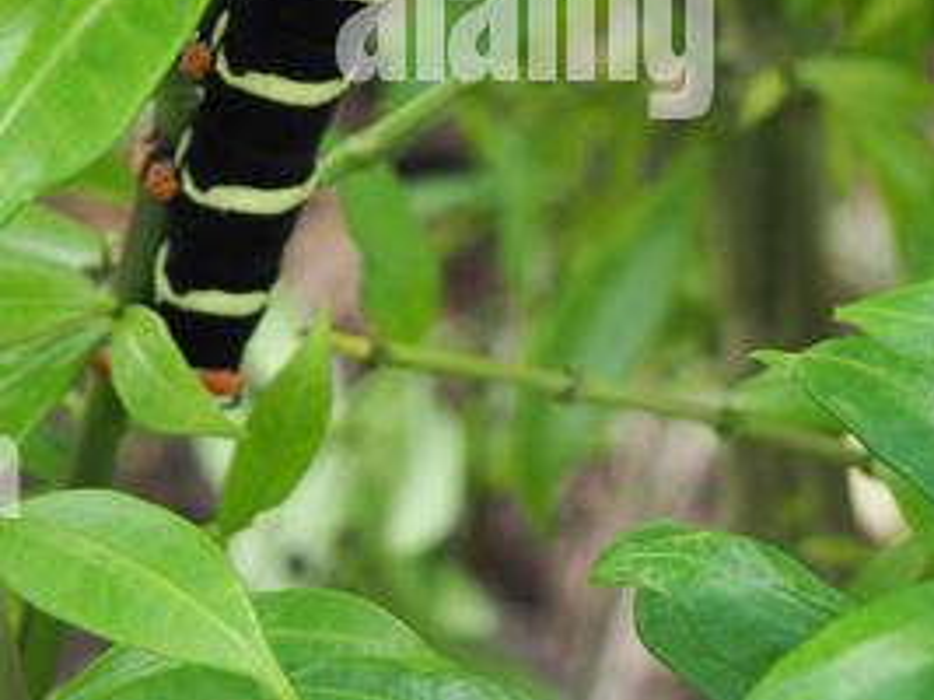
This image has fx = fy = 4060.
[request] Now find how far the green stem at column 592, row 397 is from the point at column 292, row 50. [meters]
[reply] approx. 0.118 m
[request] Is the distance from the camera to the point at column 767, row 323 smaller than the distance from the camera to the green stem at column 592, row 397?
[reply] no
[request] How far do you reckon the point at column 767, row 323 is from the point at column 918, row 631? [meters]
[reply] approx. 0.407 m
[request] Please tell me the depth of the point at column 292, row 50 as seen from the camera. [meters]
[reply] approx. 0.578 m
